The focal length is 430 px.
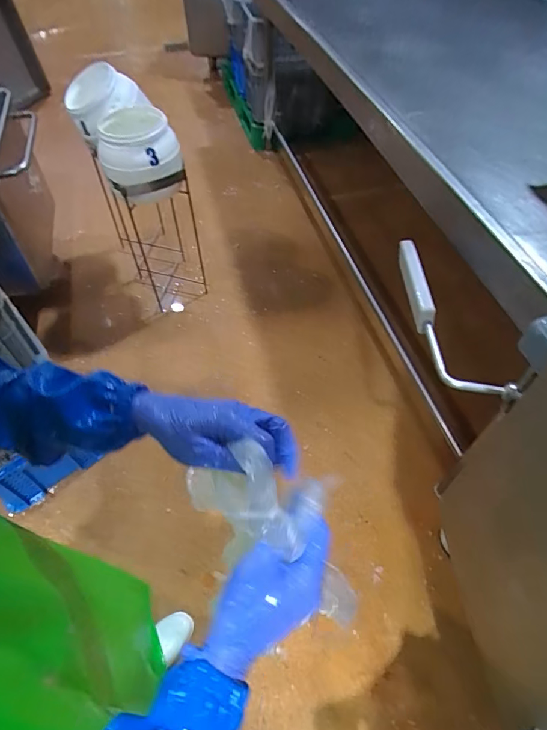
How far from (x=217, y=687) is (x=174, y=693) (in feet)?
0.099

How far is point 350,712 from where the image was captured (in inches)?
42.94

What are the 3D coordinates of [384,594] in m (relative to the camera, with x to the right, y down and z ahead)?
(0.320, 0.662, 1.250)

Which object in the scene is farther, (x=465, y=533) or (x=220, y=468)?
(x=465, y=533)

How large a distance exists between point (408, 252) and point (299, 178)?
1.530 meters

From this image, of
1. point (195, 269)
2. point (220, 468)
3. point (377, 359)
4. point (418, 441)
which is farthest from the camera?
point (195, 269)

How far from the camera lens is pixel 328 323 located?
188.1 centimetres

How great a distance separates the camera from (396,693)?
1103 mm

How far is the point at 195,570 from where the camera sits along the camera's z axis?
130.3 cm

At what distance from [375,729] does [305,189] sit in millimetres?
2224

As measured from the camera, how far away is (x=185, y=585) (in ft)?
4.193

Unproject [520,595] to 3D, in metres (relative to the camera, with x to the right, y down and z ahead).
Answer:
(0.656, 0.613, 1.153)

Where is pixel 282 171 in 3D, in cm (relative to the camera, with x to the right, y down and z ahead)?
(5.3, -111.2, 248.6)

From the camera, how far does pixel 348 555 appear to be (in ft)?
4.362

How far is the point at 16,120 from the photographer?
1845 mm

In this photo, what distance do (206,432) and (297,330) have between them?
1.503 meters

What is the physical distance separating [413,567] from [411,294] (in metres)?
0.828

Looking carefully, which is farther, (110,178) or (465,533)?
(110,178)

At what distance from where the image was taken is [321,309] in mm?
1960

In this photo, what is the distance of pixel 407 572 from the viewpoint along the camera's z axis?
1.275m

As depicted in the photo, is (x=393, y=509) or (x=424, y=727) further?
(x=393, y=509)

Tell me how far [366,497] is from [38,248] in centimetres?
161.6

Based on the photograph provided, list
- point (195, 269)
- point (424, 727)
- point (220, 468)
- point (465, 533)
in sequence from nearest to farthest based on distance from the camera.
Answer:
point (220, 468) → point (424, 727) → point (465, 533) → point (195, 269)
